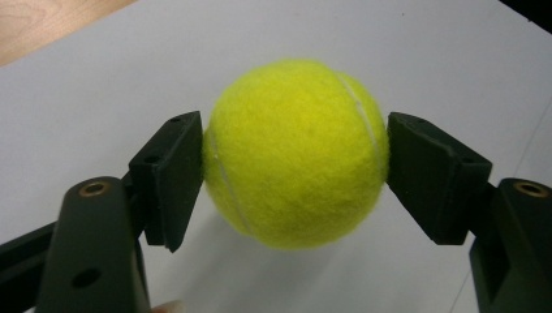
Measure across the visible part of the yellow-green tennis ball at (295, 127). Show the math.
True size ≈ 5.4 cm
Endpoints: (295, 60), (295, 248)
Size in the image = 248 − 60 = 188 px
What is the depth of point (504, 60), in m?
0.261
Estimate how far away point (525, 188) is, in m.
0.071
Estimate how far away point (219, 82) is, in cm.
20.0
